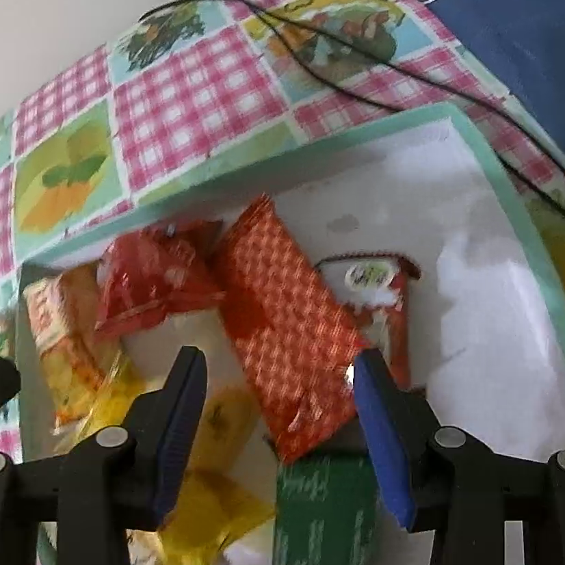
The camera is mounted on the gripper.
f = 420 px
Input: When swapping the green packet at <321, 530> and the cream-and-orange packet at <60, 332>, which object travels toward the left of the frame: the cream-and-orange packet at <60, 332> or the green packet at <321, 530>?
Output: the green packet
Input: If the arm carries something sideways from the cream-and-orange packet at <60, 332> to the green packet at <321, 530>, which direction does it move across the picture, left or right?
Output: right
Input: Which side edge of the frame is the crumpled red packet at <149, 284> farthest from: left or right?
Output: right
Input: To bring the orange-red patterned packet at <293, 339> toward the crumpled red packet at <149, 284>, should the gripper drag it leftward in the image?
Output: yes
Input: Reading the photo as a north-up map, which of the cream-and-orange packet at <60, 332> or the green packet at <321, 530> would you reach first when walking in from its southern edge?
Output: the green packet
